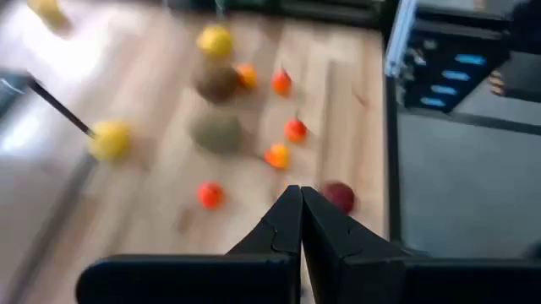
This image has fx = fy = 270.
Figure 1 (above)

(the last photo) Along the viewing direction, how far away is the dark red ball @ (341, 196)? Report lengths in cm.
32.2cm
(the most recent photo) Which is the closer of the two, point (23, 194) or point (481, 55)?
Point (23, 194)
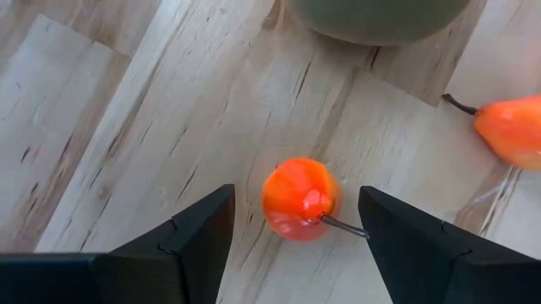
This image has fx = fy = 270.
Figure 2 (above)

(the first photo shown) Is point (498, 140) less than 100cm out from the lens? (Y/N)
N
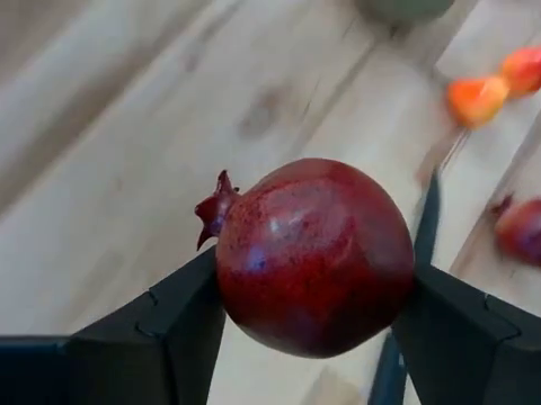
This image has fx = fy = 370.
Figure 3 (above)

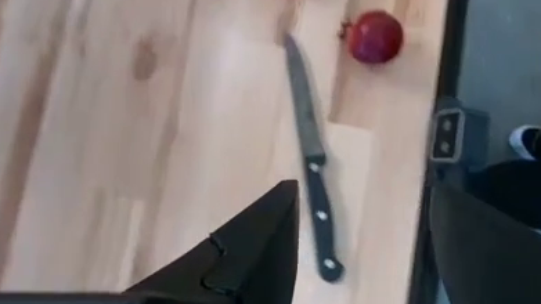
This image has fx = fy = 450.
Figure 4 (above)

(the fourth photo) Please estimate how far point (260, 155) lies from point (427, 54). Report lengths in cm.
17.7cm
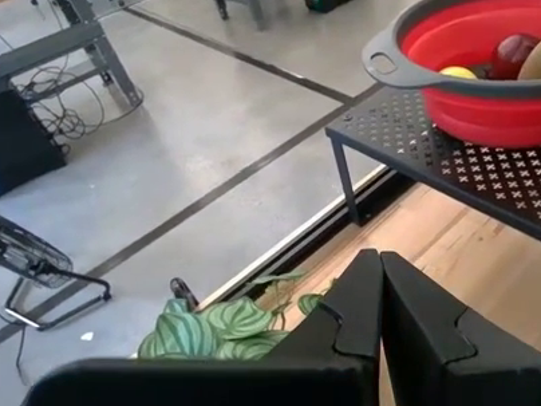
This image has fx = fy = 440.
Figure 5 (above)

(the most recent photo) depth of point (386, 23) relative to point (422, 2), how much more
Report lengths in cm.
264.0cm
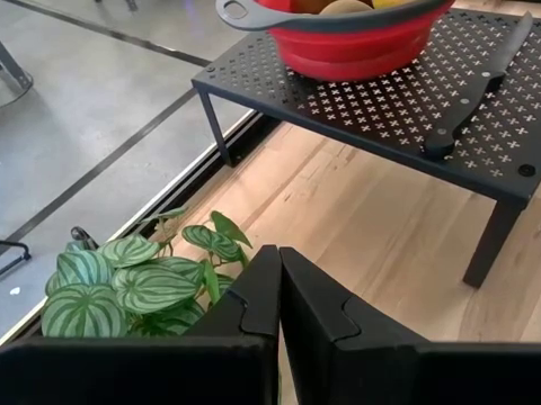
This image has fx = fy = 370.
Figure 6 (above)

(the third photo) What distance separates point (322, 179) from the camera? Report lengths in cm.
7.8cm
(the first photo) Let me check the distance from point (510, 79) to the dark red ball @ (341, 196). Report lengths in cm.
198.6cm
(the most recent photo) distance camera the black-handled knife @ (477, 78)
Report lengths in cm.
30.8cm
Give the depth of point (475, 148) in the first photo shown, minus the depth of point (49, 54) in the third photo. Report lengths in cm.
122.1cm
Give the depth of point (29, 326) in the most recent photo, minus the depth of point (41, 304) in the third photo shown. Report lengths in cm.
18.8cm
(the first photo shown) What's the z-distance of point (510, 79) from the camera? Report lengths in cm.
165.9cm
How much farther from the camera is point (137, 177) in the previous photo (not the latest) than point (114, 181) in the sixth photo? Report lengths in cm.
61.9cm
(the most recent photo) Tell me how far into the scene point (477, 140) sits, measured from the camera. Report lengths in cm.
27.6cm
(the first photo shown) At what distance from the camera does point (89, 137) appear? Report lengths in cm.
39.6cm
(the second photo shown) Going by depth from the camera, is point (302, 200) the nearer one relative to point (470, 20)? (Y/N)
Y
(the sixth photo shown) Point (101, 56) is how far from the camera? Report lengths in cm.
271.0cm
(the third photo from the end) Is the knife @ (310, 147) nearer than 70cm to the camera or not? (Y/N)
Y
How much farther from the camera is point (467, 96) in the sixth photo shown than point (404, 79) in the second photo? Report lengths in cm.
17.0cm
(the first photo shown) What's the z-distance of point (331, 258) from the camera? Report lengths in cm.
6.3cm
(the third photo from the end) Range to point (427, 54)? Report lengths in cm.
39.3cm
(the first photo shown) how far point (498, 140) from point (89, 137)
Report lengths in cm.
180.2cm
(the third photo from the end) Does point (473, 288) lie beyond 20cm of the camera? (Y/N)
N
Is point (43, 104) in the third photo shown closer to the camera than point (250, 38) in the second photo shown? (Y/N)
N
